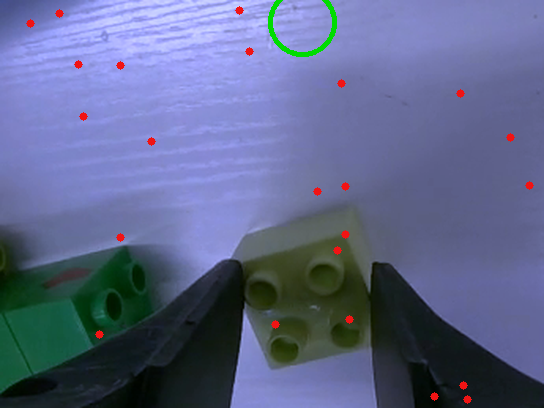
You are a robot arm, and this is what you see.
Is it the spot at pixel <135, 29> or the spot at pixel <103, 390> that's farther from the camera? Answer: the spot at pixel <135, 29>
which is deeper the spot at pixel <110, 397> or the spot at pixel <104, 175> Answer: I think the spot at pixel <104, 175>.
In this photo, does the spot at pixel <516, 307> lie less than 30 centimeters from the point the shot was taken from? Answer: Yes.
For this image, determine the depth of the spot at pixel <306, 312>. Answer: I'd say 14.8 centimeters.
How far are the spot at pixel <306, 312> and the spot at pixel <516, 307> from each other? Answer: About 5.9 centimeters apart.
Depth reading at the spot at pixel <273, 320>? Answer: About 15.0 centimeters from the camera.
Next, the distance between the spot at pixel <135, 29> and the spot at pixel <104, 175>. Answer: About 4.0 centimeters.
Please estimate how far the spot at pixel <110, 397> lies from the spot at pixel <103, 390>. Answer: They're about 0.5 centimeters apart.
